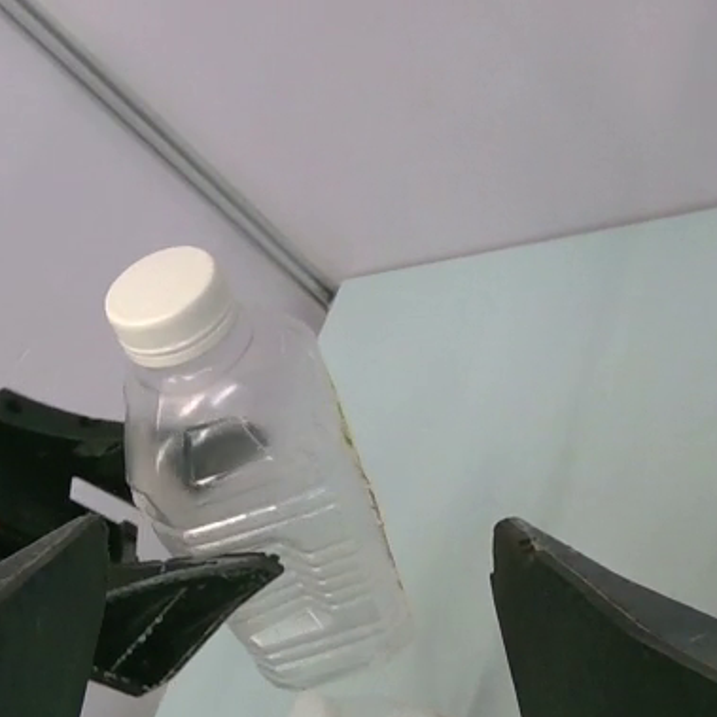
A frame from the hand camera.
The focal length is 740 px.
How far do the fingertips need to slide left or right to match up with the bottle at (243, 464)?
Close to 2.0 cm to the left.
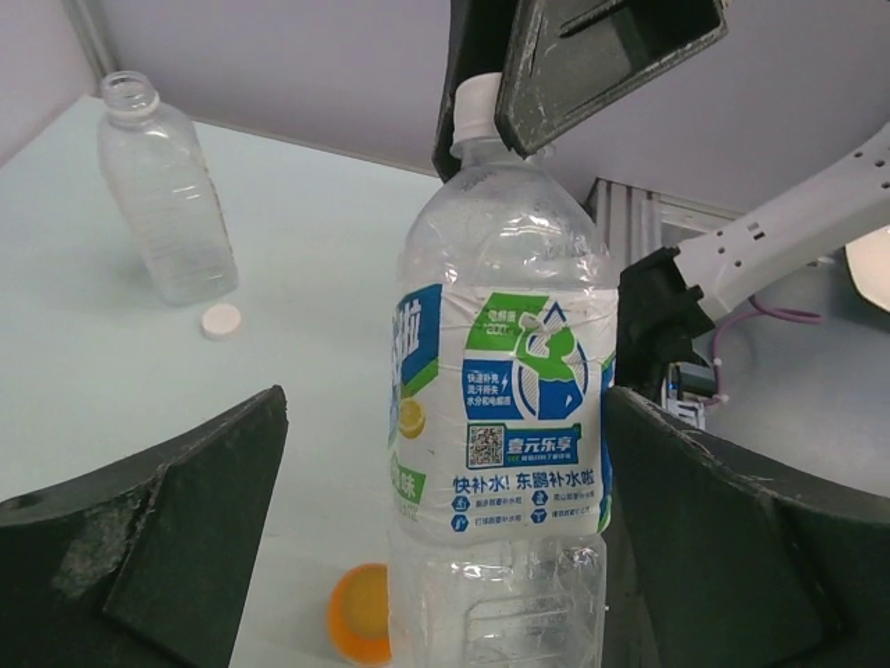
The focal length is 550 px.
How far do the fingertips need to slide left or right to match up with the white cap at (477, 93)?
Close to 1.0 cm to the right.
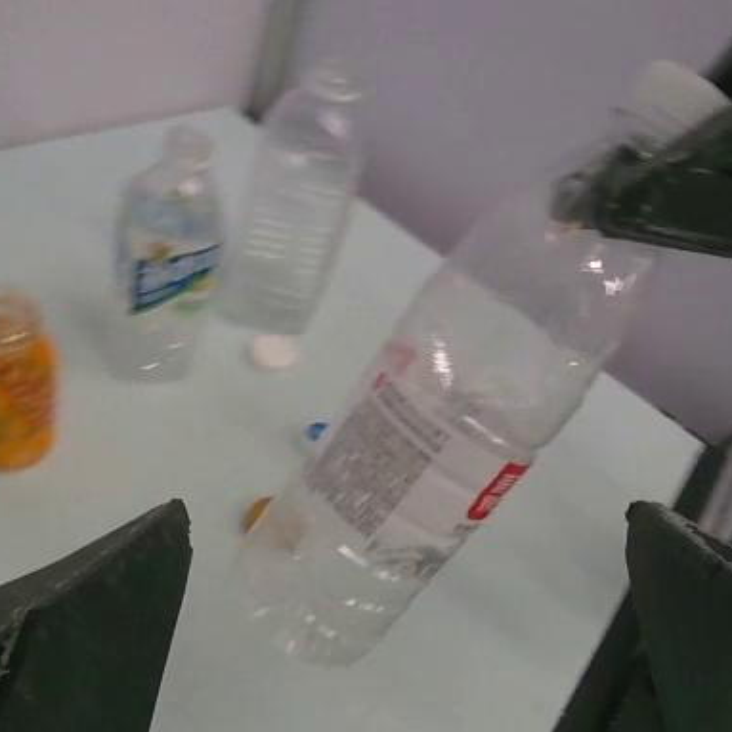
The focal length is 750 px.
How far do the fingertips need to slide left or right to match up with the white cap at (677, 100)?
Close to 7.9 cm to the right.
